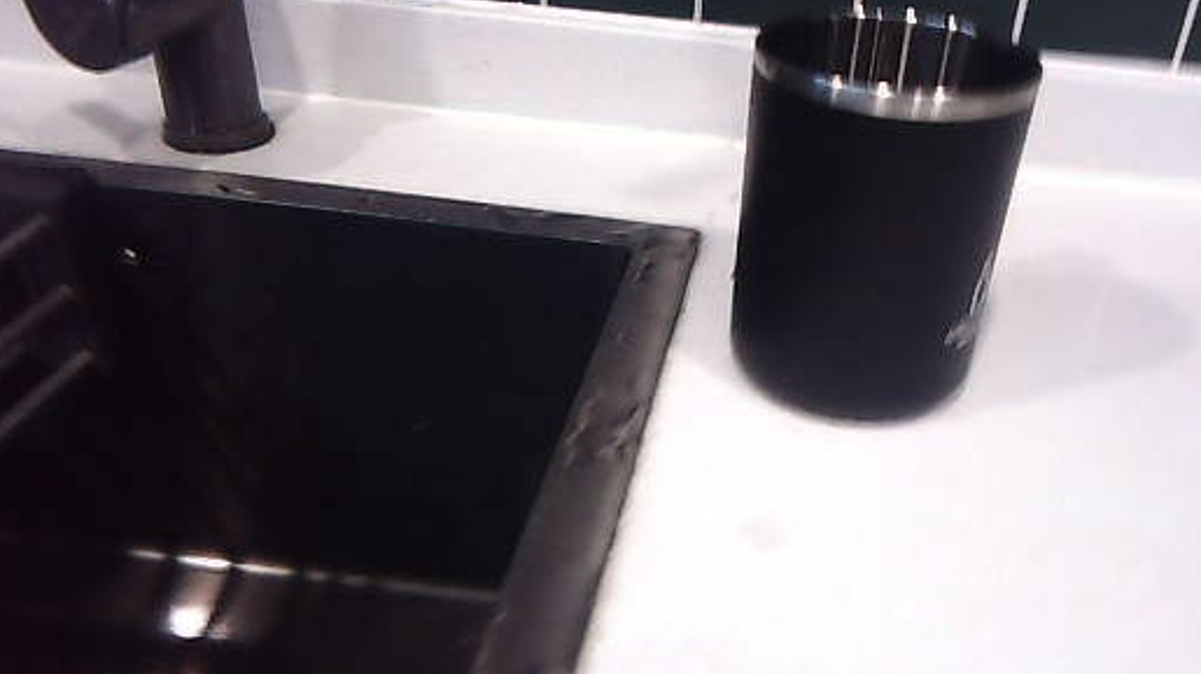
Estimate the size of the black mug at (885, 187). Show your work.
True size ≈ 13.0 cm
Endpoints: (862, 418), (902, 17)
Size in pixels = √((902 − 862)² + (418 − 17)²) = 403 px
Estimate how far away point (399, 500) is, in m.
0.52
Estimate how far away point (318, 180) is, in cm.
47.4
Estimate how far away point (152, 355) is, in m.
0.48
